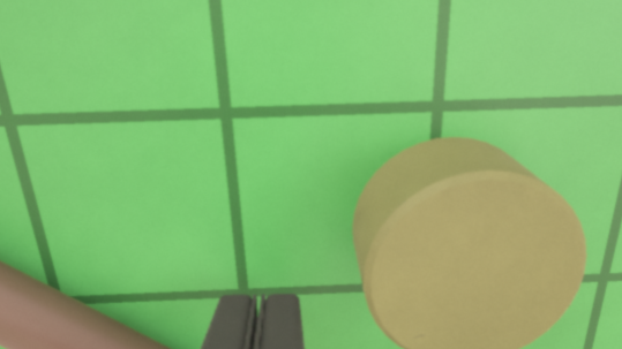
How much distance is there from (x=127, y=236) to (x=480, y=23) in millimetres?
88

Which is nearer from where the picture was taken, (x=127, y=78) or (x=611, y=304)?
(x=127, y=78)

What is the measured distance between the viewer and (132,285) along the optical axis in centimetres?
11.5

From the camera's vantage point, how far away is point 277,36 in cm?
9.6

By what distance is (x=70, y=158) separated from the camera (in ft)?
0.34

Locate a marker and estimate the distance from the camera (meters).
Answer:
(58, 328), 0.104 meters

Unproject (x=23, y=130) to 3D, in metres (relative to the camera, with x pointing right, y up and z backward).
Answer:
(-0.059, 0.009, -0.101)

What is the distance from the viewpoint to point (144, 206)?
0.354 ft

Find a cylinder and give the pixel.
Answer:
(465, 251)

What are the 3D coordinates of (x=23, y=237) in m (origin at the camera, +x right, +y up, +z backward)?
(-0.065, -0.014, -0.110)

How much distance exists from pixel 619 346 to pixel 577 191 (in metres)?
0.05

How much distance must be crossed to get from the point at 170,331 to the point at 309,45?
0.252ft

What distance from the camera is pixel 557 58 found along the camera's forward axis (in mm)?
98

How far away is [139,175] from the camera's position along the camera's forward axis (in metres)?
0.10

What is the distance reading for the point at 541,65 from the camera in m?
0.10

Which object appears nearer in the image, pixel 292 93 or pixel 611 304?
pixel 292 93

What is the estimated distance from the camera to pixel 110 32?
9.5 centimetres
